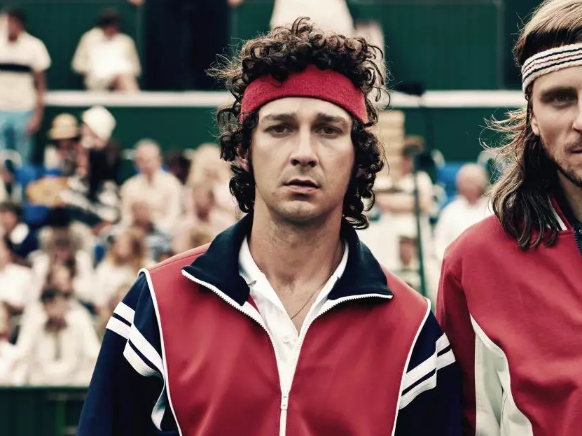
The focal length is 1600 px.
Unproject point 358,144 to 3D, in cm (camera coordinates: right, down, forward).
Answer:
(19, -20, 443)

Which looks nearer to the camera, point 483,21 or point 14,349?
point 14,349

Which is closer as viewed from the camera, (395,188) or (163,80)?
(395,188)

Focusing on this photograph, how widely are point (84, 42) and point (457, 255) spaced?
45.0ft

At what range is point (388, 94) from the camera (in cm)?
475

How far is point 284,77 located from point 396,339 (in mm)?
779

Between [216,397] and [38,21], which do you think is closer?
[216,397]

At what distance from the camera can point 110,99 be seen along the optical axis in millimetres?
17216

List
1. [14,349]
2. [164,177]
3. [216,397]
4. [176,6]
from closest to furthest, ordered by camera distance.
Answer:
1. [216,397]
2. [14,349]
3. [164,177]
4. [176,6]

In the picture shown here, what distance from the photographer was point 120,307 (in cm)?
439

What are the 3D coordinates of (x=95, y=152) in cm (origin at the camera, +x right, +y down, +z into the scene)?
(-169, -57, 1400)

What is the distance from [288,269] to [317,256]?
9 centimetres

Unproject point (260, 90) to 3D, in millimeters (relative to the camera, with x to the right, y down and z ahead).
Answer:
(-85, -352, 4425)

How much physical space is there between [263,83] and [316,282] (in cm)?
57

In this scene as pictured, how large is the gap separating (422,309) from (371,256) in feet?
0.72

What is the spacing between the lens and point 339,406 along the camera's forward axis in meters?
4.24

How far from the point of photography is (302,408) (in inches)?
167

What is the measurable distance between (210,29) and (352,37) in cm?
1183

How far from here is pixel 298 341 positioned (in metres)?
4.31

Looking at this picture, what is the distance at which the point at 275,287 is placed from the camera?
4416mm

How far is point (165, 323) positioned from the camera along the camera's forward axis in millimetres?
4320

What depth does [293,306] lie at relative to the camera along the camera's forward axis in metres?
4.39

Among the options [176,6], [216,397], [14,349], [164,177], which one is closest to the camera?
[216,397]
